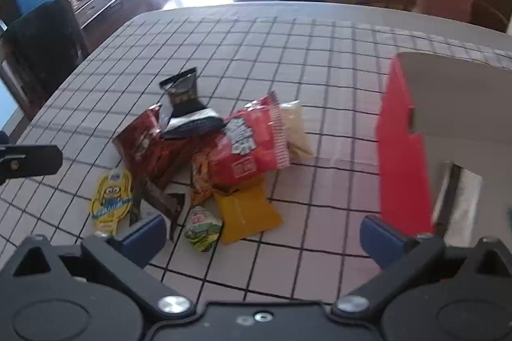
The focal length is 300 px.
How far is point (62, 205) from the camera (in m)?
0.307
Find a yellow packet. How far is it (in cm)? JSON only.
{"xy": [247, 213], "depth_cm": 27.3}
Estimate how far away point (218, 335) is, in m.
0.048
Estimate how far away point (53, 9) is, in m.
0.910
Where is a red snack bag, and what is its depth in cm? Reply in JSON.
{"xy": [252, 145], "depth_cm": 27.8}
